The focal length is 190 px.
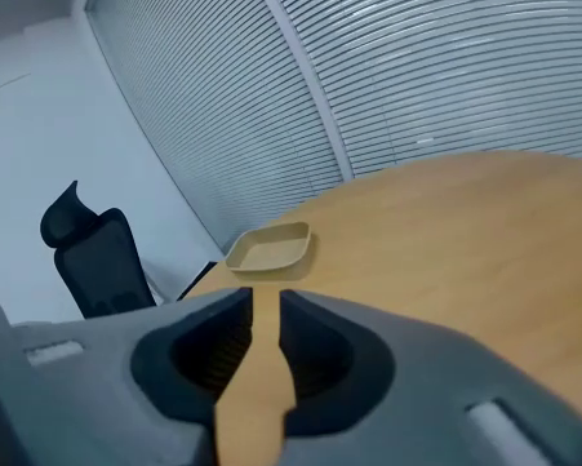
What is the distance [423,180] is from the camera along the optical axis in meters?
0.425

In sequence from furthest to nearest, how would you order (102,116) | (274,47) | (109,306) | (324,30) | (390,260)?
1. (102,116)
2. (109,306)
3. (274,47)
4. (324,30)
5. (390,260)

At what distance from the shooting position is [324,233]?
43.4 cm

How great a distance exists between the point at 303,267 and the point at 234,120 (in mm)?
727

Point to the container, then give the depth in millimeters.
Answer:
(269,248), 470 millimeters

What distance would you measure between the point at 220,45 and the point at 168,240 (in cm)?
127.3

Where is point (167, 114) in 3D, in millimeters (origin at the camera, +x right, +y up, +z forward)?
(-696, 662, 833)

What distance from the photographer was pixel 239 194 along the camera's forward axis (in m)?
1.052

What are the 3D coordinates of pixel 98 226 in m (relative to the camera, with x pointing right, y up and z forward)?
(-0.661, -0.007, 0.490)

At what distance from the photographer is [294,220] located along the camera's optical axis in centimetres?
52.6

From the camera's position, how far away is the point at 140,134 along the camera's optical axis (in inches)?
38.94

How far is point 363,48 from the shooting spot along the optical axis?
0.420 metres

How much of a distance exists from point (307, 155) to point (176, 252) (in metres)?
1.188

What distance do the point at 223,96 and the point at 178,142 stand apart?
48.1 cm

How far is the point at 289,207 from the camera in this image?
0.978 m

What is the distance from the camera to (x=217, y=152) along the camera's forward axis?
0.902 m

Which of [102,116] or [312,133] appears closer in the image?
[312,133]

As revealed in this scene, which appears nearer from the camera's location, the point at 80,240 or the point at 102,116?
the point at 80,240
